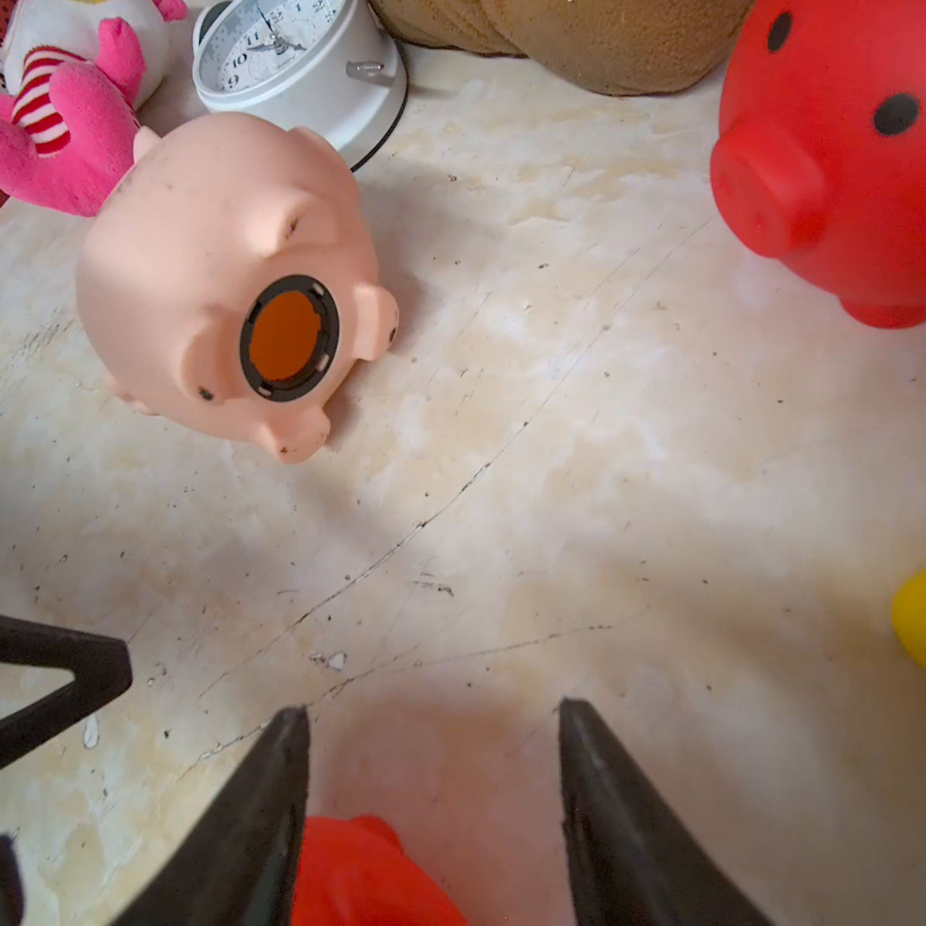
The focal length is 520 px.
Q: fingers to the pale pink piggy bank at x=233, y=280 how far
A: 13.9 centimeters.
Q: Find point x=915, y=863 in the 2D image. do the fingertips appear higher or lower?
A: Higher.
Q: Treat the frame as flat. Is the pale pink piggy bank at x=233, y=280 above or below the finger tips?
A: Above.
